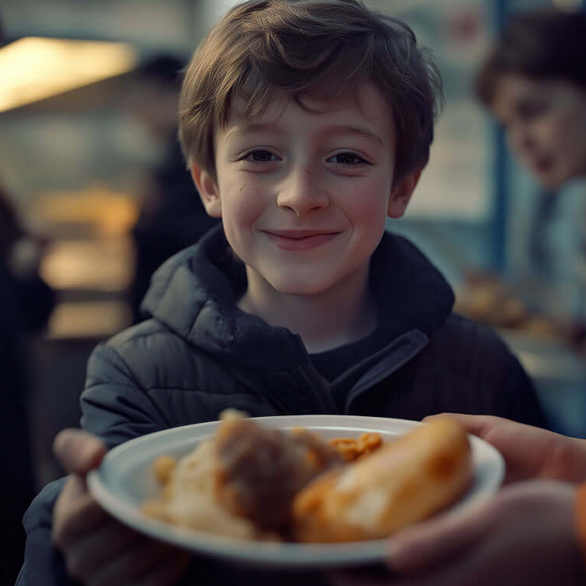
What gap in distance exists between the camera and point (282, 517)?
43 cm

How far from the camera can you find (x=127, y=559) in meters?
0.45

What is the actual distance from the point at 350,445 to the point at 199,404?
0.50 feet

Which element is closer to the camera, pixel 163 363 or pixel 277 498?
pixel 277 498

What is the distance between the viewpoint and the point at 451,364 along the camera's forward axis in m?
0.65

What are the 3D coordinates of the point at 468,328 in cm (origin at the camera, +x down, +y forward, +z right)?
(3, 70, 17)

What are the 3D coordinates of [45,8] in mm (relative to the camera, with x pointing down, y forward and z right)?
(-1440, 3653, -1257)

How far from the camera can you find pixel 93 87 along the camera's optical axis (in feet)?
9.62

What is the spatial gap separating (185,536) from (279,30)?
1.38ft

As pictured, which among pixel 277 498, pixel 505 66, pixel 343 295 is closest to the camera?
pixel 277 498

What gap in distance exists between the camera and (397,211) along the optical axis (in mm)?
680

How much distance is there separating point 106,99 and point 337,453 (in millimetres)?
2801

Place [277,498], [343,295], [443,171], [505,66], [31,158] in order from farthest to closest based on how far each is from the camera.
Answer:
[31,158] → [443,171] → [505,66] → [343,295] → [277,498]

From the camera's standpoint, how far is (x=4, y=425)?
943mm

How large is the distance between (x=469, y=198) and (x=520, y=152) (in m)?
0.96

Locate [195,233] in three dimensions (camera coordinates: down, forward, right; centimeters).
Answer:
(-7, 83, -11)

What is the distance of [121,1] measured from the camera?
12.6 ft

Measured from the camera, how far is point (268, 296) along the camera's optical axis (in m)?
0.67

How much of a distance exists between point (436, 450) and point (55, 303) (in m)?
0.85

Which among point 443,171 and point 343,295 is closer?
point 343,295

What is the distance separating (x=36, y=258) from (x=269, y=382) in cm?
72

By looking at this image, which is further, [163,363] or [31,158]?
[31,158]

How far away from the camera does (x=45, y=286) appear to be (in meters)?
1.12
